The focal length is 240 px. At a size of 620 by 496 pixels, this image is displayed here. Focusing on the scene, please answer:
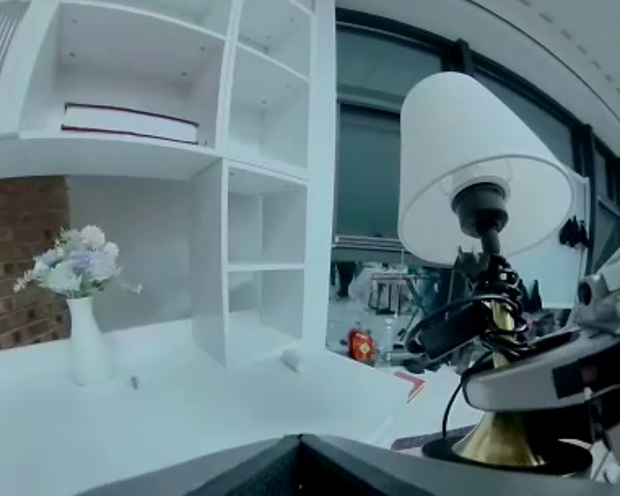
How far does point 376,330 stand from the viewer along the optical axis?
133.4cm

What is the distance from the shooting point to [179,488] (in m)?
0.043

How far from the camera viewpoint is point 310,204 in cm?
73.8

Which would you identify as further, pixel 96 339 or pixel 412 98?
pixel 96 339

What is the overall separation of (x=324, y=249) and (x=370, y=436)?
679mm

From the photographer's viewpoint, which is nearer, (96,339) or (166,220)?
(96,339)

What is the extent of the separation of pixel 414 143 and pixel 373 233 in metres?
1.192

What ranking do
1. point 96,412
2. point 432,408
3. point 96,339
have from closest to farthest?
point 96,412
point 96,339
point 432,408

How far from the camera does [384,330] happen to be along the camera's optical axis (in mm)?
1301

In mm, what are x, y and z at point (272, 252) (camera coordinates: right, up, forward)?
(-126, -14, 830)

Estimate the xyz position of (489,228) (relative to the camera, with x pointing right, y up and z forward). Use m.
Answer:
(0.153, 0.023, 0.193)

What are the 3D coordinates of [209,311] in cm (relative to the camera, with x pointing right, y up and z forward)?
(-26.4, -15.8, 59.2)

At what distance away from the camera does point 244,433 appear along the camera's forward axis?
0.314 metres

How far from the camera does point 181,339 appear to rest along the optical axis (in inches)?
25.81

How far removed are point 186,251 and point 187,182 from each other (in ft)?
0.678

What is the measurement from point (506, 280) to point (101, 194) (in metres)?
0.821

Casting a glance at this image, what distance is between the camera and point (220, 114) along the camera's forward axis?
531mm

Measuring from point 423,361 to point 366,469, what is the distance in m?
1.528

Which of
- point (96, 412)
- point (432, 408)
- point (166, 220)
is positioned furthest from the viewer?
point (432, 408)

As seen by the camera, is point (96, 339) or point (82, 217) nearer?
point (96, 339)

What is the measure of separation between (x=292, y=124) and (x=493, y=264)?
747mm

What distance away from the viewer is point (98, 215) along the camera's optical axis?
541 mm

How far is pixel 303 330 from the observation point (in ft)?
2.383
